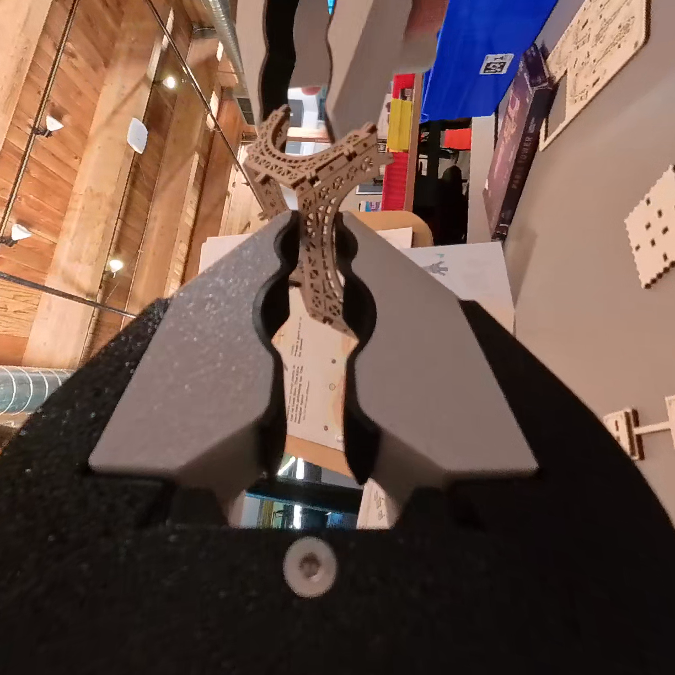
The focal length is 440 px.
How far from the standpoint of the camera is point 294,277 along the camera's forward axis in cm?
14.6

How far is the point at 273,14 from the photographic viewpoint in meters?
0.156

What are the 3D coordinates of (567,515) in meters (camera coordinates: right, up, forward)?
(0.030, -0.022, 0.066)

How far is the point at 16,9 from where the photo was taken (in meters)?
2.244

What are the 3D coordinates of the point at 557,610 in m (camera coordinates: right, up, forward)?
(0.023, -0.027, 0.054)

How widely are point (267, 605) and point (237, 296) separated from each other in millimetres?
59

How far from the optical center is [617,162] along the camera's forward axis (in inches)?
10.86

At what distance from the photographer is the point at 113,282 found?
4235mm

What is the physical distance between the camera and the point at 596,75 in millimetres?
298

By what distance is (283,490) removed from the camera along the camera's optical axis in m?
0.930

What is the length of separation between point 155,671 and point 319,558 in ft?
0.062

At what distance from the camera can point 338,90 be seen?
13.9 centimetres

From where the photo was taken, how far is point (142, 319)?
0.089m

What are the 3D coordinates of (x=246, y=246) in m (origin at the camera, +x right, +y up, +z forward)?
(-0.024, 0.025, 0.111)

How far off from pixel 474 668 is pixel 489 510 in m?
0.019
